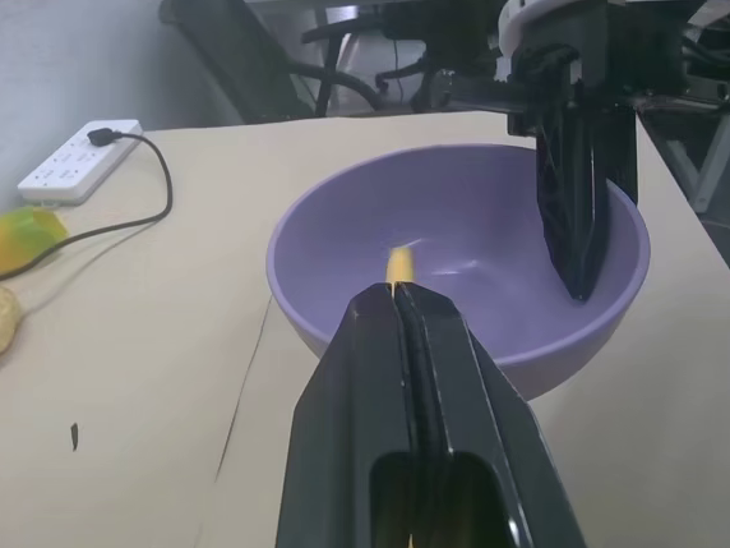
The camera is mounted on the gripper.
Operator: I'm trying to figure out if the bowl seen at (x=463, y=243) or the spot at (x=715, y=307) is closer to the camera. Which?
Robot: bowl seen at (x=463, y=243)
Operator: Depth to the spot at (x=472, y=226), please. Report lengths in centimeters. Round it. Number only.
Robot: 24
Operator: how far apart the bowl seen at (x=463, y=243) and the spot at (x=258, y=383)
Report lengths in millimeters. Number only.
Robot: 209
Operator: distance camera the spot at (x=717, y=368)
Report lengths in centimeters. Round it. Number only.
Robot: 34
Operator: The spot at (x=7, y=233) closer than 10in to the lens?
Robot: no
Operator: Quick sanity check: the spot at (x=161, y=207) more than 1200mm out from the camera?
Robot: no
